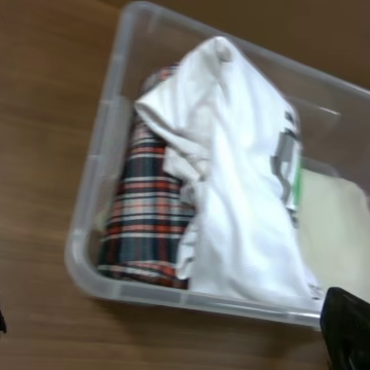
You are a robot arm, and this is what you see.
The separation between the fingertips and the plaid near (x=147, y=206) measures 182mm.
